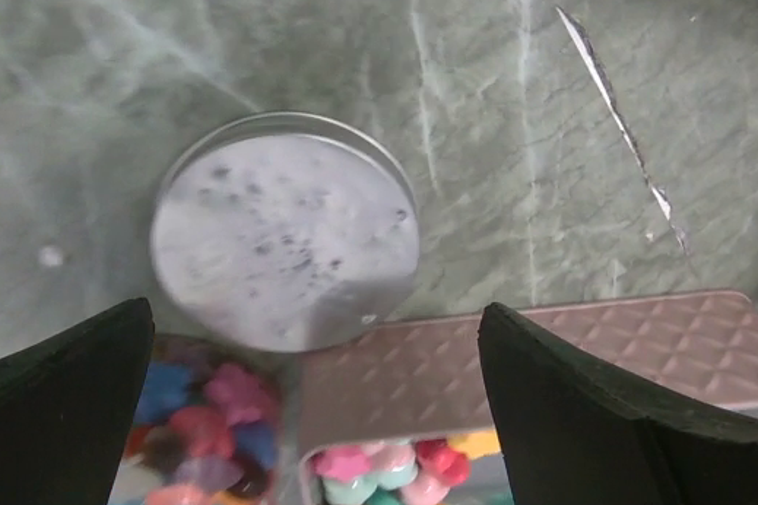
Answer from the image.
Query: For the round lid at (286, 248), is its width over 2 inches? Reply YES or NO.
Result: YES.
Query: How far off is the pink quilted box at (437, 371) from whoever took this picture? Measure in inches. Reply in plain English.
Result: The camera is separated from the pink quilted box at (437, 371) by 7.6 inches.
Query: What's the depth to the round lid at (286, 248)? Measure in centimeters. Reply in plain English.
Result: From the lens, the round lid at (286, 248) is about 18.1 centimeters away.
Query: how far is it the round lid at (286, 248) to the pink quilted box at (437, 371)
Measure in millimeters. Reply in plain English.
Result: Measured in 3D, the distance from the round lid at (286, 248) to the pink quilted box at (437, 371) is 65 millimeters.
